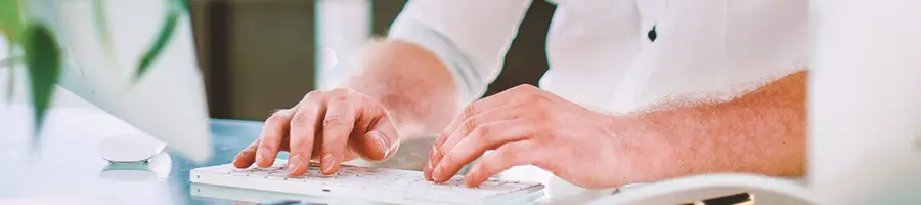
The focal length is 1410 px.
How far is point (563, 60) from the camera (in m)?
2.042
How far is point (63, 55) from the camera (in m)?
2.041
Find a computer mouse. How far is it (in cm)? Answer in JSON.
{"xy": [130, 149], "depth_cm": 182.8}
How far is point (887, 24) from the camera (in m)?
1.249
